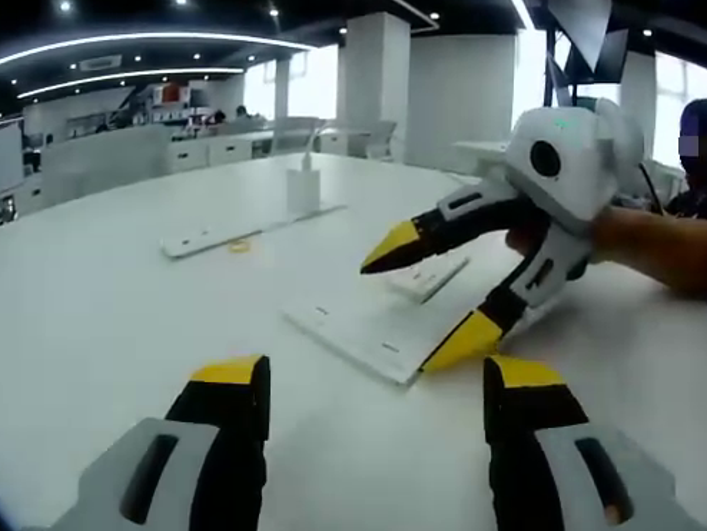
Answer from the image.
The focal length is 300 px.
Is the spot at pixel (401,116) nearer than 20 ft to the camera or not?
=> Yep.
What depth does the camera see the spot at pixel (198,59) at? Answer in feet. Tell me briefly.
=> Maybe 14.9 ft.
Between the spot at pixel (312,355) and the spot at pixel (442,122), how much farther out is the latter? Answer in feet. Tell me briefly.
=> My estimate is 13.6 ft.
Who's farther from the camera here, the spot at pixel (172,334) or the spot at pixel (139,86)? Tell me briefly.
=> Farther: the spot at pixel (139,86)
